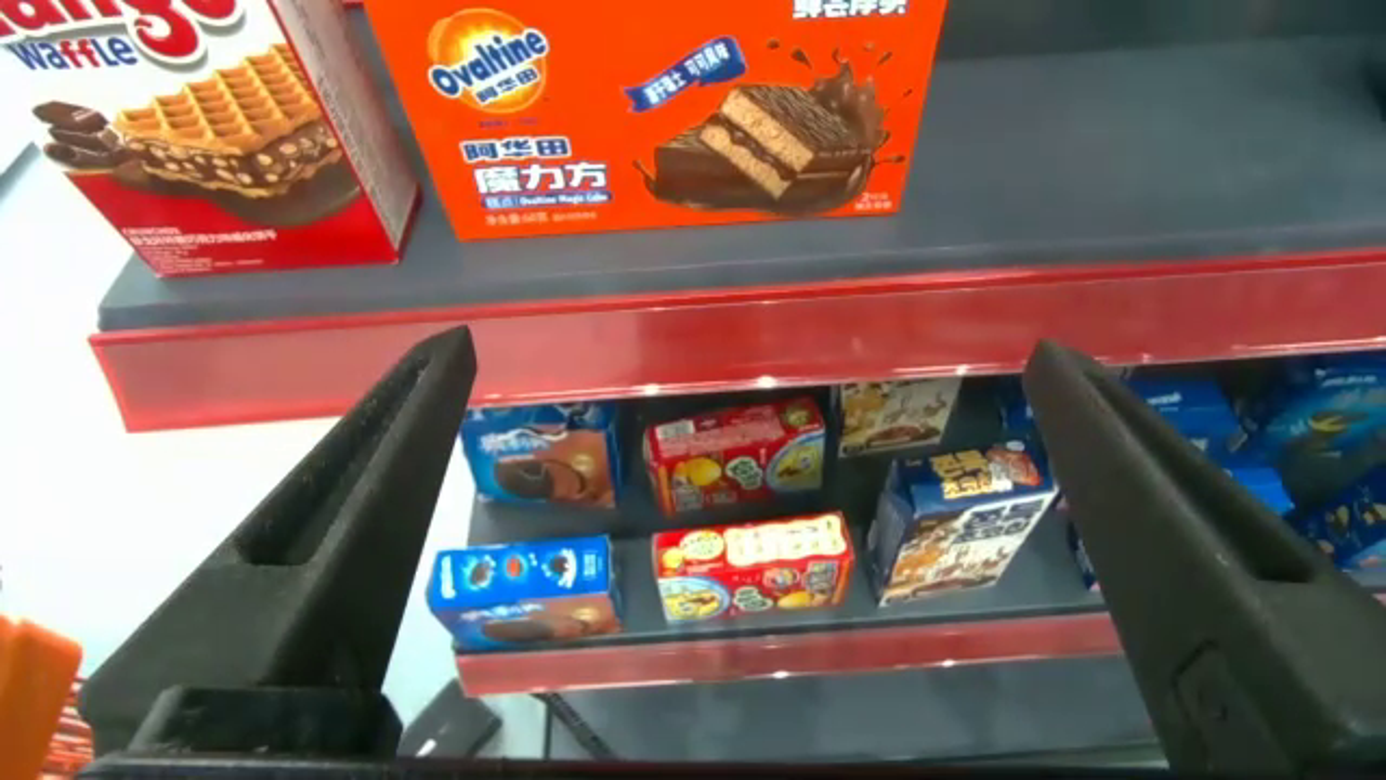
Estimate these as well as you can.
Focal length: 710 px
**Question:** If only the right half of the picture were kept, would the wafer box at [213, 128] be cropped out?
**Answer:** yes

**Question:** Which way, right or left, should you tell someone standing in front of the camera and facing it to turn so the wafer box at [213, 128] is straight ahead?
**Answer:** right

